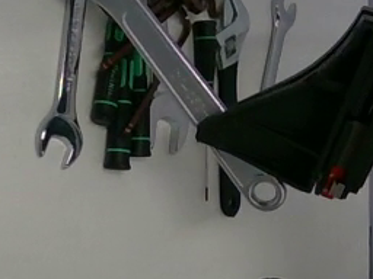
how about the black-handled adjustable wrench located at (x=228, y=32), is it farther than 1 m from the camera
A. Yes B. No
B.
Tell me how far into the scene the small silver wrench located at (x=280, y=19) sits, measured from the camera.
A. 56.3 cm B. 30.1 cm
A.
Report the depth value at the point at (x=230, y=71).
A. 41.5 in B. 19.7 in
B.
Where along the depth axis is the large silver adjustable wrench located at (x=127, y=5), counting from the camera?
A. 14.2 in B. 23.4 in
A.
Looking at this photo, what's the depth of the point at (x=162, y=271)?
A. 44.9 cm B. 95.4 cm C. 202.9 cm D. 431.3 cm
A.
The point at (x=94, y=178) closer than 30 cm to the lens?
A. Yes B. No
B.
